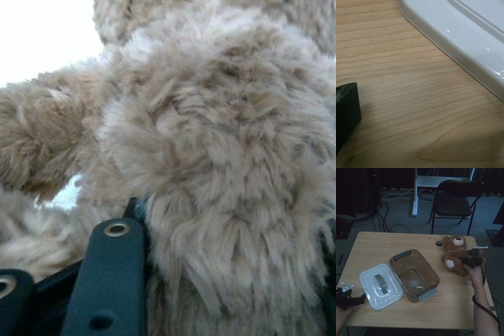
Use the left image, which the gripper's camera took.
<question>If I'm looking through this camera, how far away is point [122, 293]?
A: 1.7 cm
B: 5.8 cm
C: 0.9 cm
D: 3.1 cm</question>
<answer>B</answer>
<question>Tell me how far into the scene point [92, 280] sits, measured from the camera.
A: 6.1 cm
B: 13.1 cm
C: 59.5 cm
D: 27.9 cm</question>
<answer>A</answer>
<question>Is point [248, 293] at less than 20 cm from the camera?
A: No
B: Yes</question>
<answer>B</answer>
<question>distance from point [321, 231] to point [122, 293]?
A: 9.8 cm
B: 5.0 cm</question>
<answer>B</answer>
